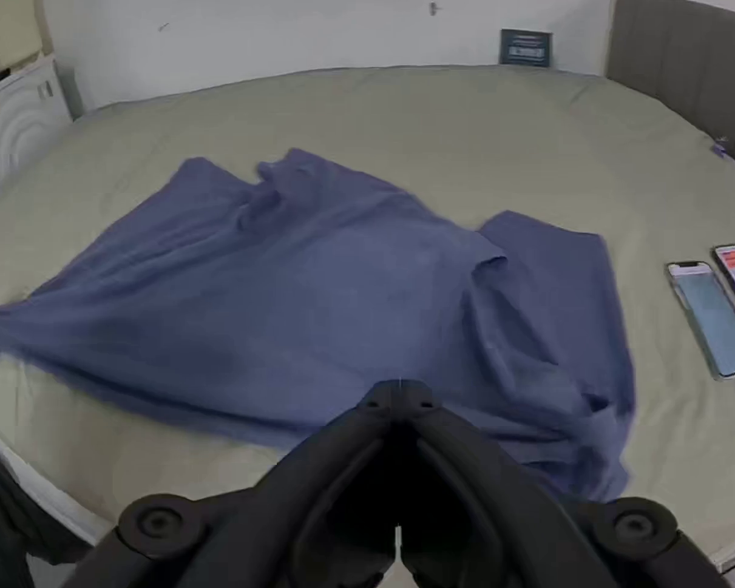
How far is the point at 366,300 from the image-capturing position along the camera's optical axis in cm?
29.3

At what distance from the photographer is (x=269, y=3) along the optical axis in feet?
2.64

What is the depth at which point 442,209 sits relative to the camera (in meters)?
0.38

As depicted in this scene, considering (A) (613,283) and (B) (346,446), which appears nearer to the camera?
(B) (346,446)

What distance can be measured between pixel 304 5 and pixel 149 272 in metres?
0.99

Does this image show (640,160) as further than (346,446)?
Yes

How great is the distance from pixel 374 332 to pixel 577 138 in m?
0.48

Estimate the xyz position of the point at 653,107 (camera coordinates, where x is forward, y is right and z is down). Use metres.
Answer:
(0.504, 0.636, -0.391)

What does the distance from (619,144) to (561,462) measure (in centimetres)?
52.1

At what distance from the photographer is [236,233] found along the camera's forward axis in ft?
1.19

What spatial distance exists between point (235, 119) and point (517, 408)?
0.74 meters

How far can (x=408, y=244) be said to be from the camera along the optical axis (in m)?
0.32

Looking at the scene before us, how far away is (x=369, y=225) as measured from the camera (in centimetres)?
34.3

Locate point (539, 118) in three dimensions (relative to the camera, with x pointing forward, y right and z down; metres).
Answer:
(0.518, 0.313, -0.313)

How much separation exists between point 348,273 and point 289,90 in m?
0.69

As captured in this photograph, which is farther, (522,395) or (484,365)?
(484,365)

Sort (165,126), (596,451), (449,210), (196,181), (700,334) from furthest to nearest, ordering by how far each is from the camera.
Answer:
1. (165,126)
2. (196,181)
3. (449,210)
4. (700,334)
5. (596,451)

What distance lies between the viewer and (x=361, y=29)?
85.7 cm

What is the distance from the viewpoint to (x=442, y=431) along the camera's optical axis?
0.08 meters

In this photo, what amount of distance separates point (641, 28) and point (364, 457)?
1.09 m

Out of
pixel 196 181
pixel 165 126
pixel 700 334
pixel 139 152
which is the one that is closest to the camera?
pixel 700 334

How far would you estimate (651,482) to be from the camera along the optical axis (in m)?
0.17

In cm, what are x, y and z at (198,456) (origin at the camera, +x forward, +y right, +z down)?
(22.7, -12.7, 12.5)
